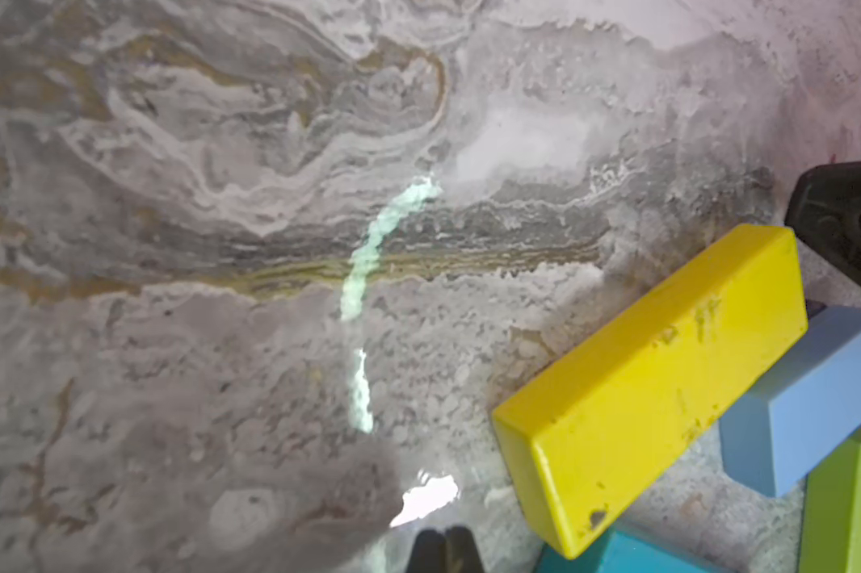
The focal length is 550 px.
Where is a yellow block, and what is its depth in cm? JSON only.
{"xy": [604, 420], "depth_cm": 10.8}
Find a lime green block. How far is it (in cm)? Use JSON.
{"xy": [857, 480], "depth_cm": 16.9}
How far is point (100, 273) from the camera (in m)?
0.08
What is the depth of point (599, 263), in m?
0.12
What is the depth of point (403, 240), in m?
0.10
